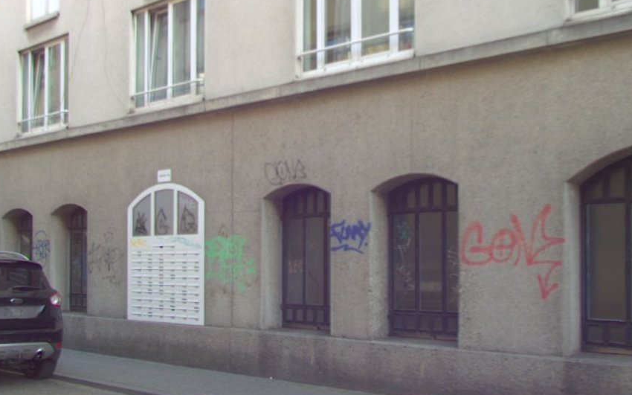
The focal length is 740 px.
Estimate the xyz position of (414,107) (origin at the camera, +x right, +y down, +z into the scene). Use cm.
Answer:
(107, -94, 812)

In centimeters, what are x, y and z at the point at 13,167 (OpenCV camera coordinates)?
(-555, -54, 1357)

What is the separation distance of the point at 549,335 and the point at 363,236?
2.35 metres

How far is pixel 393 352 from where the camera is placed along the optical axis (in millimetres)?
8101

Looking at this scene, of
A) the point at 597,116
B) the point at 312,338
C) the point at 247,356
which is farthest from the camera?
the point at 247,356

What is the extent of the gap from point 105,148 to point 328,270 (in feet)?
15.1

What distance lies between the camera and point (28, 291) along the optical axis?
9101mm

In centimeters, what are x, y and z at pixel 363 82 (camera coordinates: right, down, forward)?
(54, -126, 850)

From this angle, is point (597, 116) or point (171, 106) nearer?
point (597, 116)

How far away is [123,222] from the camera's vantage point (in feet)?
37.4

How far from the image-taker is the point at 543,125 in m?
7.16

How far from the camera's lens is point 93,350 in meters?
11.6

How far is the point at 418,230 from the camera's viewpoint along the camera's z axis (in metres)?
8.44

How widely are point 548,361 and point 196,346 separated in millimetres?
4982

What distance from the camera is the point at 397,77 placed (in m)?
8.29

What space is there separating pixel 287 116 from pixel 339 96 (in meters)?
0.82

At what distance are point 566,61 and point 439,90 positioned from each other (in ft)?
4.49

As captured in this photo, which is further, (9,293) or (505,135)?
(9,293)

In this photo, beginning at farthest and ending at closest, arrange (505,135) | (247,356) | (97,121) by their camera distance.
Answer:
(97,121), (247,356), (505,135)

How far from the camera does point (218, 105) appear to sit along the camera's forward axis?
9925mm

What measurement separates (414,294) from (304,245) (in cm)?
170

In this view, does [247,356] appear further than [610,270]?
Yes

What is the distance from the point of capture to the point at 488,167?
24.7 ft
